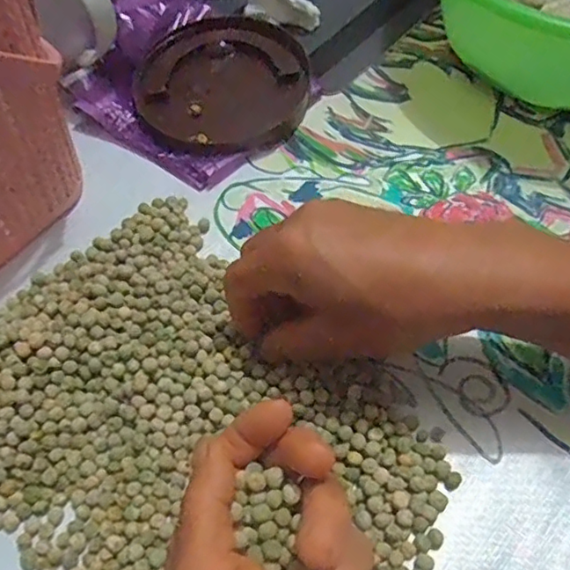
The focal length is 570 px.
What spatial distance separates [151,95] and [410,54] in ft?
0.631

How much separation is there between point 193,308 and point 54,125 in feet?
0.408

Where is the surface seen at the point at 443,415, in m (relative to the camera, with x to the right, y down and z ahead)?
(0.079, 0.065, 0.283)

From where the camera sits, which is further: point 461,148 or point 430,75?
point 430,75

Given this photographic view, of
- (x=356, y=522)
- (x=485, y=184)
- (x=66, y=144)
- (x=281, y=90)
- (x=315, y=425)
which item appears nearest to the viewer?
(x=356, y=522)

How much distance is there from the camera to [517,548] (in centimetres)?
25.3

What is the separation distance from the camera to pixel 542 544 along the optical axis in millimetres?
254

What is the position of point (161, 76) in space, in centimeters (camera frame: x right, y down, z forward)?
(-8.6, -14.5, 39.7)

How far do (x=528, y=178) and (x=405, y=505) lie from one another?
223 mm

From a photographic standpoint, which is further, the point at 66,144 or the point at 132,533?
the point at 66,144

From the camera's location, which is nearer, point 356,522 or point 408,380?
point 356,522

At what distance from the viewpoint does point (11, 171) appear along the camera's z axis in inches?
11.89

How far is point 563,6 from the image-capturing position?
0.401 metres

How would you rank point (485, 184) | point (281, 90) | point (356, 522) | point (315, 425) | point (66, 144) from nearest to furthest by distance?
point (356, 522), point (315, 425), point (66, 144), point (485, 184), point (281, 90)

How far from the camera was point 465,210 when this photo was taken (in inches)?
13.83

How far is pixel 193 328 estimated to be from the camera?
30.3 cm

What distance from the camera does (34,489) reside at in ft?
0.859

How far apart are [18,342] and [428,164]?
0.874ft

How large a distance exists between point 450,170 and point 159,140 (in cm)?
19.1

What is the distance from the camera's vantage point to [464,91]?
0.407m

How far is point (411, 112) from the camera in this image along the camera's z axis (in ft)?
1.301

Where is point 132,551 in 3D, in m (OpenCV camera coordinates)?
(-0.066, 0.116, 0.248)

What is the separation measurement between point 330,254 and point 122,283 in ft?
0.430
